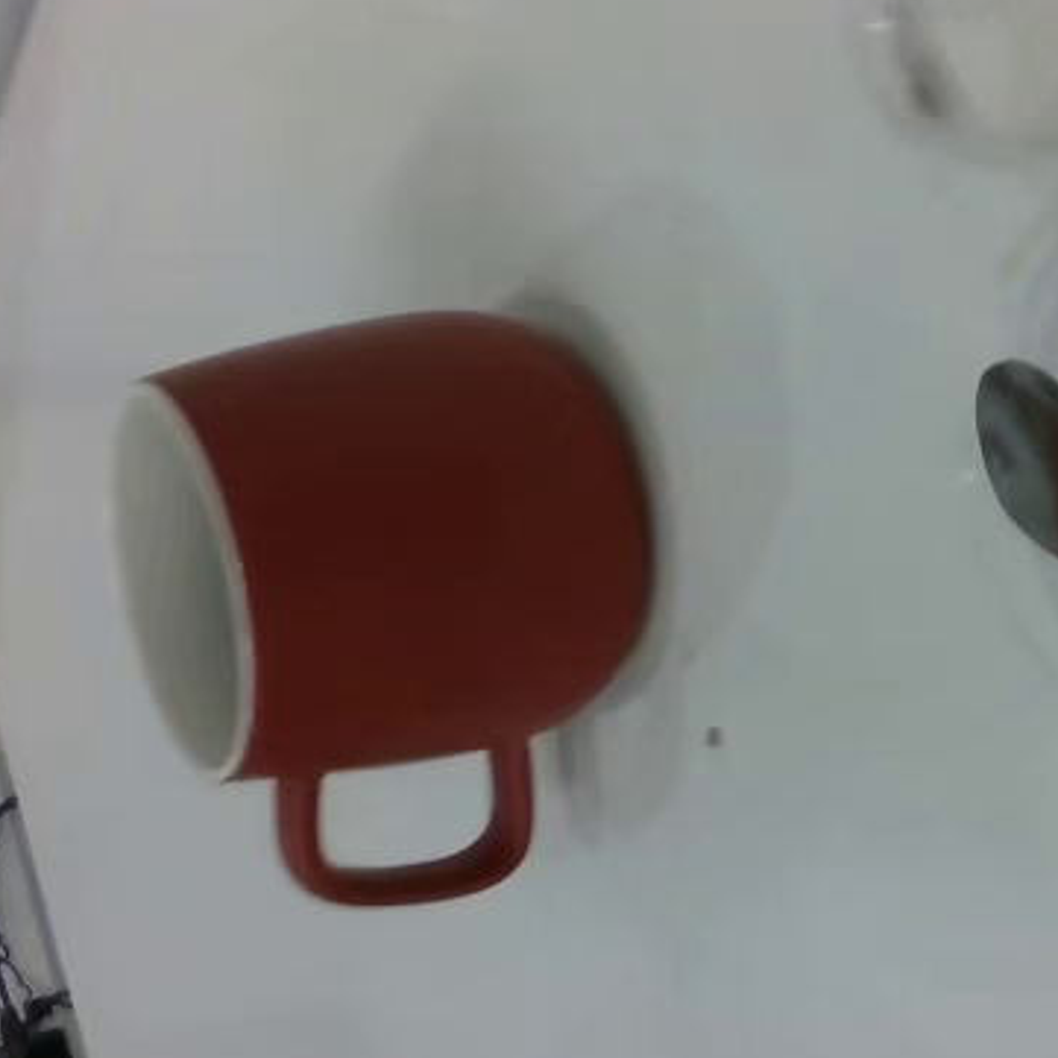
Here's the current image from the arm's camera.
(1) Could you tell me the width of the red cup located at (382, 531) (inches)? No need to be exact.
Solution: Close to 4 in.
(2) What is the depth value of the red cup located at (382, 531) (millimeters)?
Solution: The depth is 322 mm.
